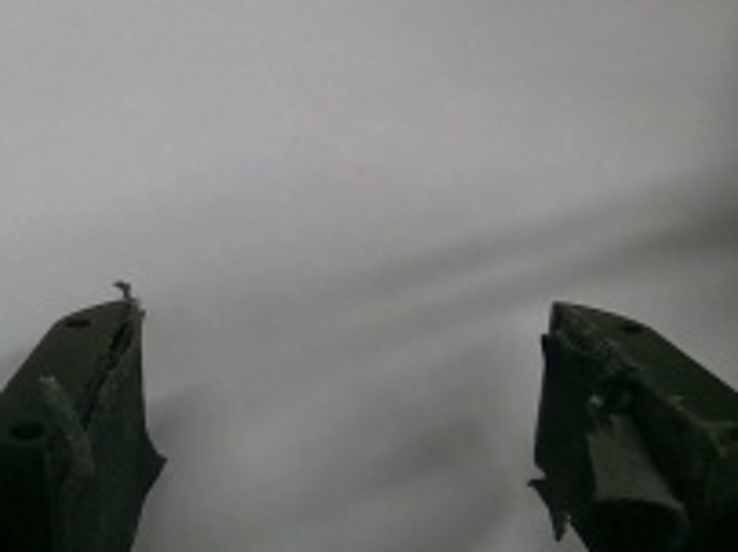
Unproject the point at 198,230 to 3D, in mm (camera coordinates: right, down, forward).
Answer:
(-28, -7, 127)

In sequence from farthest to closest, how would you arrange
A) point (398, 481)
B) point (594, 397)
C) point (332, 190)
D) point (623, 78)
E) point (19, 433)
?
point (623, 78) → point (332, 190) → point (398, 481) → point (594, 397) → point (19, 433)

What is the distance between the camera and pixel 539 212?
14.5 centimetres

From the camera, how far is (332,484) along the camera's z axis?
112 mm

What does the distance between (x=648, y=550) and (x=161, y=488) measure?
0.062 metres

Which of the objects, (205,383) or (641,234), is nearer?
(205,383)

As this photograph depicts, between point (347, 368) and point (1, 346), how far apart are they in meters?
0.052

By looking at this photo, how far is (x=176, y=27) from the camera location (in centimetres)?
14.8

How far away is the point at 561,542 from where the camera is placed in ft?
0.378

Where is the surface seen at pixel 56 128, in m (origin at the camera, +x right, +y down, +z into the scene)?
(-0.053, -0.025, 0.131)

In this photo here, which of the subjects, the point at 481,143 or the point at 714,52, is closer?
the point at 481,143

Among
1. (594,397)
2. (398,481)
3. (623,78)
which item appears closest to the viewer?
(594,397)

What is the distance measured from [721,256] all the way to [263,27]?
9.4 centimetres

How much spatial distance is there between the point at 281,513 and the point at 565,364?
44 mm

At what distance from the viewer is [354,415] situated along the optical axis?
11.8 centimetres

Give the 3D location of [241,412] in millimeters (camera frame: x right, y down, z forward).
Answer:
(-19, 20, 114)

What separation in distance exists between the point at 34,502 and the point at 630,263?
0.361 ft

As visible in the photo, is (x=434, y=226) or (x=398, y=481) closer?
(x=398, y=481)

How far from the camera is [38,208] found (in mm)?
123

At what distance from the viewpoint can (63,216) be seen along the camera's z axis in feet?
0.404

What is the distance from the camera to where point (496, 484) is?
11.7cm

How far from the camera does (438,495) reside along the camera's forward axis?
114mm
